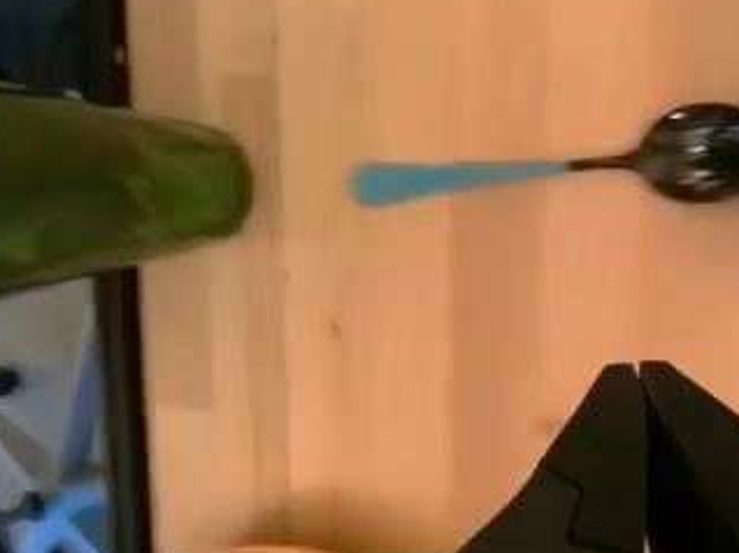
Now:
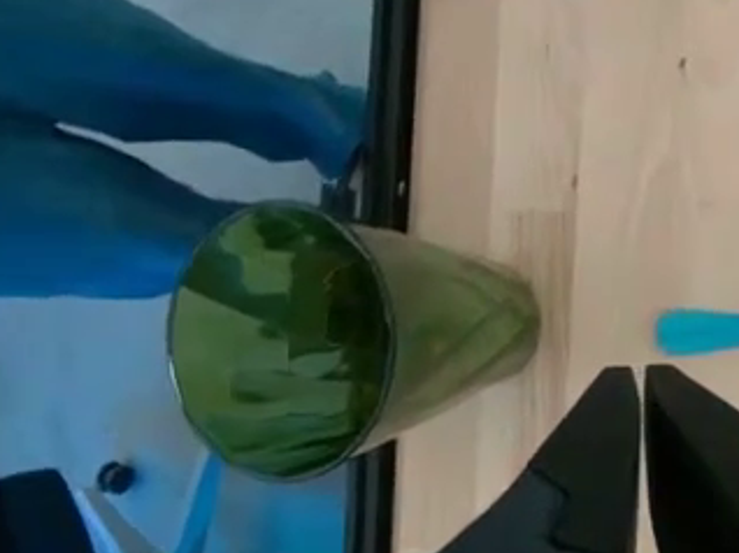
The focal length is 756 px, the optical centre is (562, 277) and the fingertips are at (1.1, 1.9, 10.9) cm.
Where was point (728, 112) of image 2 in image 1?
out of view
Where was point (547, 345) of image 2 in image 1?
[261, 205]
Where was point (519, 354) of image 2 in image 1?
[233, 214]
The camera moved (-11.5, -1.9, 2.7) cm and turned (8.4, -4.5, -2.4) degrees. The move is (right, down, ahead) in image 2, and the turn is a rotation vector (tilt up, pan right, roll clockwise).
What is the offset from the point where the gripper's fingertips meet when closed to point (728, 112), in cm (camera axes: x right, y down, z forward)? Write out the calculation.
Match in image 1: out of view, so can't triangulate
Depth by eye ≈ 34.5 cm
Right of the camera = (x - centre x) × depth / focal length = (728 - 562) × 34.5 / 756 = 7.6 cm
Down from the camera = (y - centre y) × depth / focal length = (112 - 277) × 34.5 / 756 = -7.5 cm
Offset = (right, down, depth) - fingertips = (7.6, -7.5, 34.5) - (1.1, 1.9, 10.9) = (6.5, -9.4, 23.6) cm
Would the fingertips close on that exact spot? no
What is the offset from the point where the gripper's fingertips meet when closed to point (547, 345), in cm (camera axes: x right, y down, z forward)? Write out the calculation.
Match in image 1: (261, 205)
Lens distortion: small
Corrected for the turn = (261, 205) rotated by (-8.4, 4.5, 2.4) degrees = (330, 306)
Shift in x = 330 - 547 = -217 px
Pixels from centre = 330 - 562 = -232 px
Depth = (focal length × move right - pixels from centre × move ahead) / shift = (756 × (-11.5) - (-232) × 2.7) / (-217) = (-8694 - (-626.4)) / (-217) = -8067.6 / (-217) = 37.2 cm
Right of the camera = (x - centre x) × depth / focal length = (547 - 562) × 37.2 / 756 = -0.7 cm
Down from the camera = (y - centre y) × depth / focal length = (345 - 277) × 37.2 / 756 = 3.3 cm
Offset = (right, down, depth) - fingertips = (-0.7, 3.3, 37.2) - (1.1, 1.9, 10.9) = (-1.8, 1.4, 26.3) cm
Would the fingertips close on that exact spot? no
